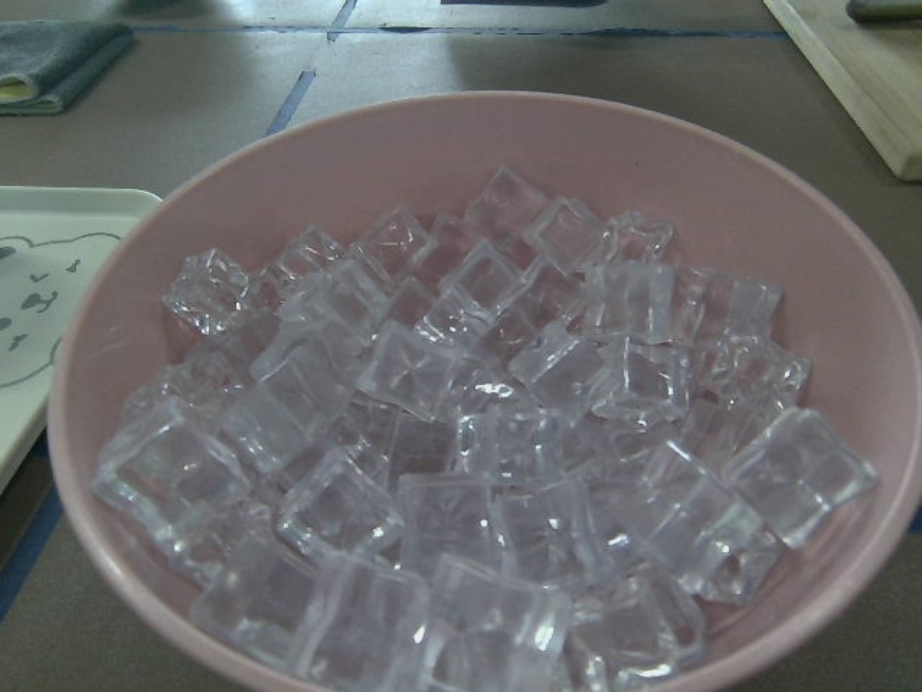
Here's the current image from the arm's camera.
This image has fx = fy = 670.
How wide should I open the fingers to get around the ice at <798, 469>?
Answer:
24 millimetres
Along the viewing direction, how far away is the ice at <798, 469>?
Options: 36 millimetres | 73 millimetres | 147 millimetres
Answer:
147 millimetres
